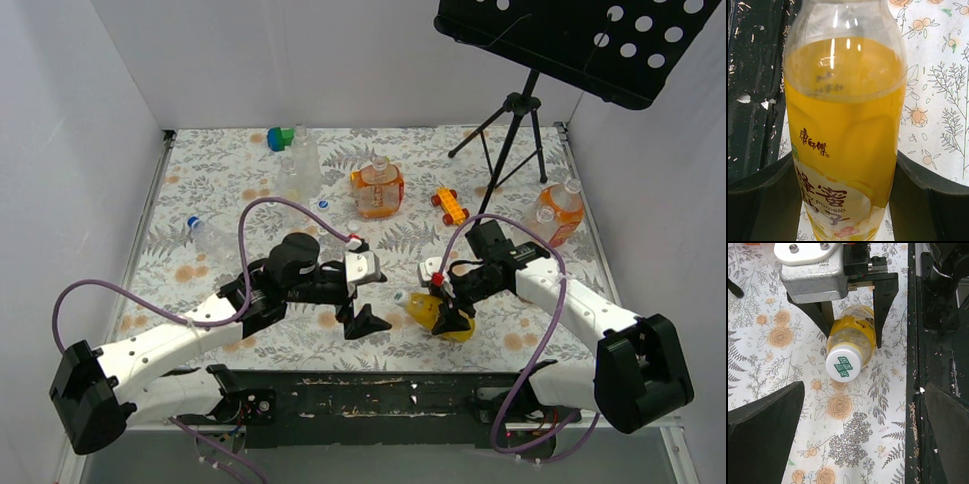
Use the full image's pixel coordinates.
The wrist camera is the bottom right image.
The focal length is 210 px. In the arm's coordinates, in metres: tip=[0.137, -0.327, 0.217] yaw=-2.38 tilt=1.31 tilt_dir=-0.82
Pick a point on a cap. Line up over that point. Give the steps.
Cap: at (843, 364)
Where the gripper would land: (862, 425)
Offset right in the picture ~ -0.018 m
Offset up in the picture ~ 0.022 m
Picture right, in the arm's axes = (cos(yaw), sin(yaw)) = (cos(-2.38), sin(-2.38)) = (-0.724, -0.690)
Picture up, in the arm's axes = (-sin(yaw), cos(yaw)) = (0.690, -0.724)
Move = offset right * picture right + offset up * picture up = -0.018 * (-0.724, -0.690) + 0.022 * (0.690, -0.724) = (0.028, -0.004) m
Target = tip + move = (0.137, -0.327) + (0.028, -0.004) = (0.165, -0.331) m
Distance to move = sqrt(0.028**2 + (-0.004)**2) = 0.028 m
Lined up already (within 0.02 m)? 0.028 >= 0.02, so no
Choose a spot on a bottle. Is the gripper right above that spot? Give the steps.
Bottle: at (852, 324)
Where the gripper would land: (862, 425)
Offset right in the picture ~ -0.013 m
Offset up in the picture ~ 0.083 m
Picture right, in the arm's axes = (cos(yaw), sin(yaw)) = (cos(-2.38), sin(-2.38)) = (-0.724, -0.690)
Picture up, in the arm's axes = (-sin(yaw), cos(yaw)) = (0.690, -0.724)
Move = offset right * picture right + offset up * picture up = -0.013 * (-0.724, -0.690) + 0.083 * (0.690, -0.724) = (0.067, -0.051) m
Target = tip + move = (0.137, -0.327) + (0.067, -0.051) = (0.204, -0.378) m
Distance to move = sqrt(0.067**2 + (-0.051)**2) = 0.084 m
Lined up (within 0.02 m)? 0.084 >= 0.02, so no
